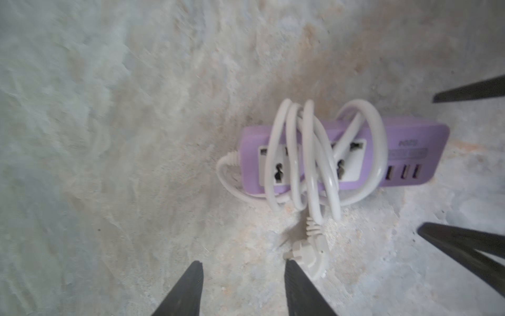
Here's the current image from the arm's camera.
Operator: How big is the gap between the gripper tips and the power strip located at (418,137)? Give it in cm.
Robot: 14.6 centimetres
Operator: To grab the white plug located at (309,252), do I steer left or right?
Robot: right
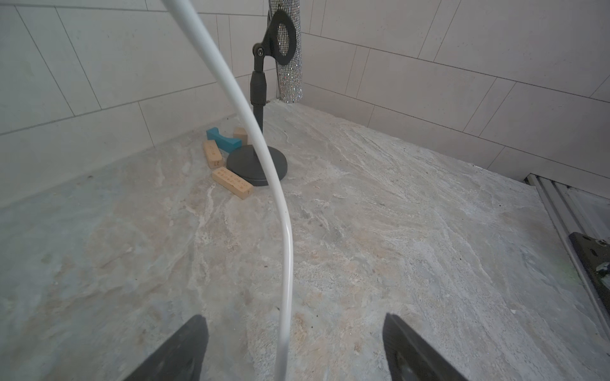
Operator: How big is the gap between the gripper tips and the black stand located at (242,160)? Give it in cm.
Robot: 33.2 centimetres
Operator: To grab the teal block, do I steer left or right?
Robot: left
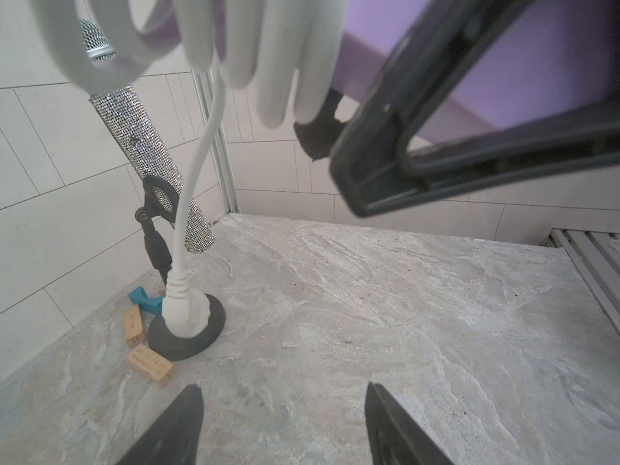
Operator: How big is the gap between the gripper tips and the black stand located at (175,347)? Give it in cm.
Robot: 30.4 centimetres
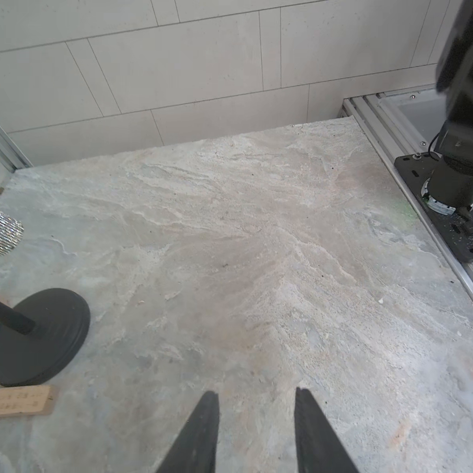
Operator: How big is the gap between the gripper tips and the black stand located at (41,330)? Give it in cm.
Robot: 33.9 centimetres
